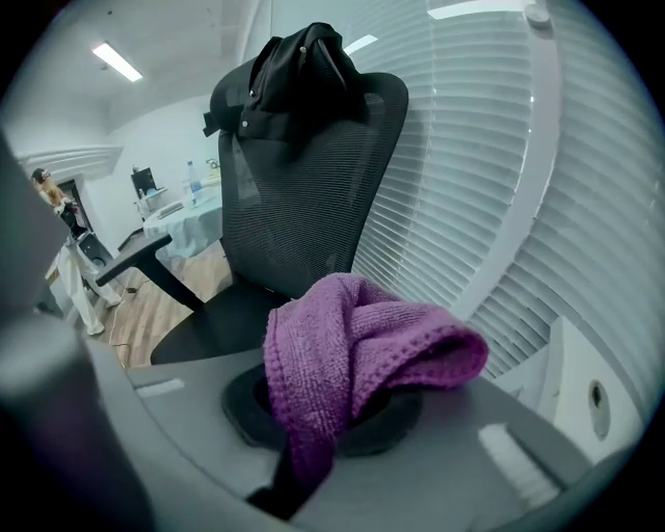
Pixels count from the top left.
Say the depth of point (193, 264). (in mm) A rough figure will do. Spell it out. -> One thousand four hundred seventy-seven millimetres
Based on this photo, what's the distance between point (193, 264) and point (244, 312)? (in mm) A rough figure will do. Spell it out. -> One thousand six hundred twenty-three millimetres
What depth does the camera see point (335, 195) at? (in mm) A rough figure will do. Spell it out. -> Two hundred sixty-three millimetres
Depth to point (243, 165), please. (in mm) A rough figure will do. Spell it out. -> Three hundred seventy millimetres
